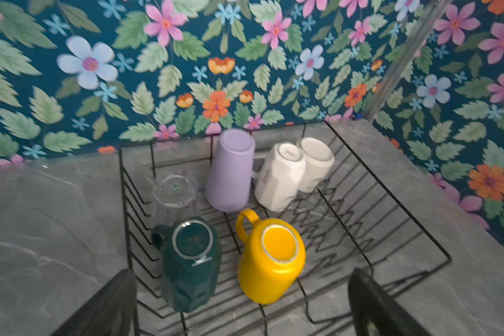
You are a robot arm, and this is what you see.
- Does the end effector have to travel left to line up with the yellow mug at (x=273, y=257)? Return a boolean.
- false
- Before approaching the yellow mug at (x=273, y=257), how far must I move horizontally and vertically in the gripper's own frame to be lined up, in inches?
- Move the gripper 1.3 in to the right and 6.6 in down.
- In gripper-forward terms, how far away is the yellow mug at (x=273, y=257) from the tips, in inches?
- Estimated 5.9 in.
